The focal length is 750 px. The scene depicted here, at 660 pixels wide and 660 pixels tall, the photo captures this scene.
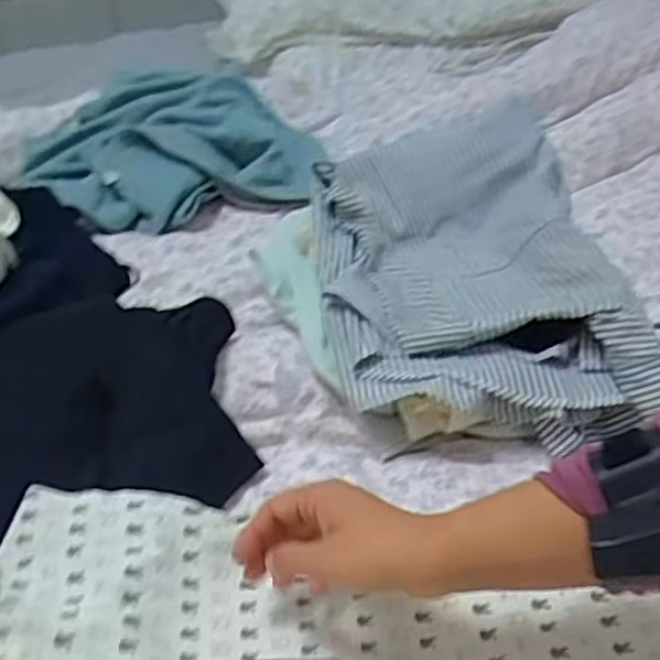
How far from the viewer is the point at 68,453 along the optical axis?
0.557m

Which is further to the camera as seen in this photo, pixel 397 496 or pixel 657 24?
pixel 657 24

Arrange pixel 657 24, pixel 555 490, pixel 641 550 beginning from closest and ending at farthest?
1. pixel 641 550
2. pixel 555 490
3. pixel 657 24

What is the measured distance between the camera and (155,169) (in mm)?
930

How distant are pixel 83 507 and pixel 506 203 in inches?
17.36

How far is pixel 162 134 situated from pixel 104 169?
87 millimetres

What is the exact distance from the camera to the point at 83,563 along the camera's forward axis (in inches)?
19.22

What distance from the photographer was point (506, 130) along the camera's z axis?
72.3 cm

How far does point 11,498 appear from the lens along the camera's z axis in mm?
549

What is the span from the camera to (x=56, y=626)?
44.3 cm

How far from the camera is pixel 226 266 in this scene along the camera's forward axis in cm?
79.1

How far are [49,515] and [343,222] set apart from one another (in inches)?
13.98

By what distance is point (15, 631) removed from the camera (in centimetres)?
43.6

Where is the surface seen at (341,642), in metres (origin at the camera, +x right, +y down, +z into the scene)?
(0.007, 0.205, 0.461)

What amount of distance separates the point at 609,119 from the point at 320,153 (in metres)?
0.354

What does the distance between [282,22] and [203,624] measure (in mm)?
1068

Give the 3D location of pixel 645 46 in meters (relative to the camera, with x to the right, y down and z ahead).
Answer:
(0.410, -0.354, 1.093)

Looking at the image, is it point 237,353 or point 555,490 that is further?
point 237,353

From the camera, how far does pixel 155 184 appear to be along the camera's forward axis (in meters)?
0.923

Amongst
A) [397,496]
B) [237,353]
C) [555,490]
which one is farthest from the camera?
[237,353]

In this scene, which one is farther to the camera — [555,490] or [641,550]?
[555,490]

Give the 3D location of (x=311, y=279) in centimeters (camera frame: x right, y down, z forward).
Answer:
(-1.9, -4.1, 73.1)

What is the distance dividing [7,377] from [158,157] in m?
0.421
